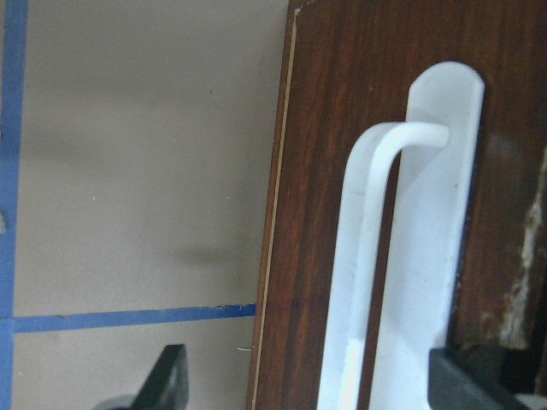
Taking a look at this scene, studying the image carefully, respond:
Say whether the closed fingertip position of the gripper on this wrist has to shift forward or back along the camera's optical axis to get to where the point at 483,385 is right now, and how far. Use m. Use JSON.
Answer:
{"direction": "back", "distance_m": 0.047}

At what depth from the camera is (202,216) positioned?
27.1 centimetres

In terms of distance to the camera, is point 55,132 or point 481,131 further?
point 55,132

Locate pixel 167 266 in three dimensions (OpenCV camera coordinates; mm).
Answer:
(-74, 43, 266)

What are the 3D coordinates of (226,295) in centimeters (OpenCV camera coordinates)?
(-3.8, 6.8, 28.9)

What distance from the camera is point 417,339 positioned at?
136 mm

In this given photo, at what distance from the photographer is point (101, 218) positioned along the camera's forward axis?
242mm

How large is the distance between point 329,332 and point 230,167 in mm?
164

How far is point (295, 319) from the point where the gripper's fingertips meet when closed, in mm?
91

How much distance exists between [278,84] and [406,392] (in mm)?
211

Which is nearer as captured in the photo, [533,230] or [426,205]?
[533,230]

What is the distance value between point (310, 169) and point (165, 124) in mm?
96

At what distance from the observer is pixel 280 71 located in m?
0.279

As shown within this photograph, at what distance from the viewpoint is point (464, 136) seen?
0.123 metres

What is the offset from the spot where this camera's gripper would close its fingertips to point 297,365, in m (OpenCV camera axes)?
(0.001, 0.041, 0.086)

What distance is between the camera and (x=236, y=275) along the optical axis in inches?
11.42

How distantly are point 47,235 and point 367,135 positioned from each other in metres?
0.198

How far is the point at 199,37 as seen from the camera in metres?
0.250

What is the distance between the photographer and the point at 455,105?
0.125 meters

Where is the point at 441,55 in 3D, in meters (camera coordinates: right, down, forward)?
(0.058, -0.052, 0.140)

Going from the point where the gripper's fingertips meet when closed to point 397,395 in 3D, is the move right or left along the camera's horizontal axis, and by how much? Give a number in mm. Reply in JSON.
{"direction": "right", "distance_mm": 32}

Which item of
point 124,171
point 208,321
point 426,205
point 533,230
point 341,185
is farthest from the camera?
point 208,321

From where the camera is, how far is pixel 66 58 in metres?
0.220

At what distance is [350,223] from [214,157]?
0.162m

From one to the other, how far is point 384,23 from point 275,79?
0.116 metres

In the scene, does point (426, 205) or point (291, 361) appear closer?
point (426, 205)

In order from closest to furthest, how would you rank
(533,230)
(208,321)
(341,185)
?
(533,230) < (341,185) < (208,321)
